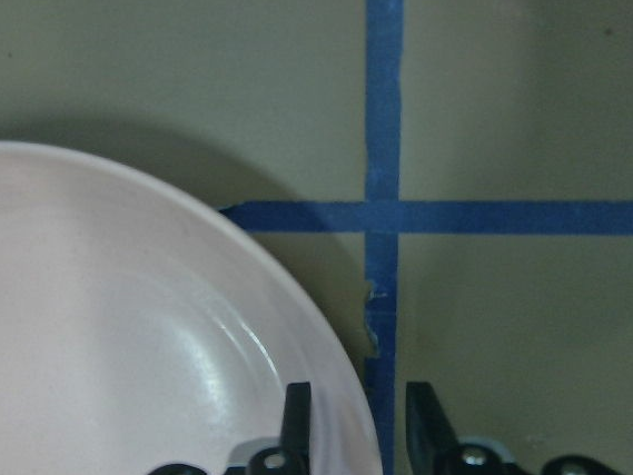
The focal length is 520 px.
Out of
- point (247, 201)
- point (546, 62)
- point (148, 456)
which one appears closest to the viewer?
point (546, 62)

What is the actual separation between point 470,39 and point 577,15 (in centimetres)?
2.7

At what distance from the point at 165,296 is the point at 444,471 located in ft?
0.316

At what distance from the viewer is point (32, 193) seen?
15.3 centimetres

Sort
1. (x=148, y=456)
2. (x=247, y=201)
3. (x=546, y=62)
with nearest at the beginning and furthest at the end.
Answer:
(x=546, y=62), (x=247, y=201), (x=148, y=456)

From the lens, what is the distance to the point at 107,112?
0.504 feet

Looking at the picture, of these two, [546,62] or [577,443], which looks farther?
[577,443]

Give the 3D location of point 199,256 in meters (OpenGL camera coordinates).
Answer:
(-0.035, -0.006, -0.156)

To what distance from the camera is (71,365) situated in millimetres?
175

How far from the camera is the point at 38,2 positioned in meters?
0.147

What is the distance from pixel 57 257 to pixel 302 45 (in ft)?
0.329

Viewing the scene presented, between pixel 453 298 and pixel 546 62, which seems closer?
pixel 546 62

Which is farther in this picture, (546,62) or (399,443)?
(399,443)

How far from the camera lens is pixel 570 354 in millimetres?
157

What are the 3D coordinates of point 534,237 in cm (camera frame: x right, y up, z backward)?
(6.3, 0.0, -14.8)

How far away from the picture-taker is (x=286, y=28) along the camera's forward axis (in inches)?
5.53

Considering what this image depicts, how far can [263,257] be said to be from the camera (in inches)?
5.76

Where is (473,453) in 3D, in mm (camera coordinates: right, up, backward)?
(34, -47, -114)

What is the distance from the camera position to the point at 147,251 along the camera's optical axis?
0.520ft

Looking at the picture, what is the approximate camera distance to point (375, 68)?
14.1cm

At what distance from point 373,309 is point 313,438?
0.152 ft

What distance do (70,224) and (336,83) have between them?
9.1 cm

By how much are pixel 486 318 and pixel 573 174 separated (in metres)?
0.049
